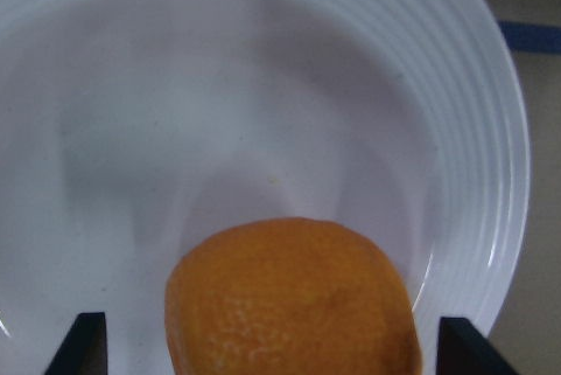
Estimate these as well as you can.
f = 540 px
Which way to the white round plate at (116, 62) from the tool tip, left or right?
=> left
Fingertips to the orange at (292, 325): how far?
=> 3.1 cm
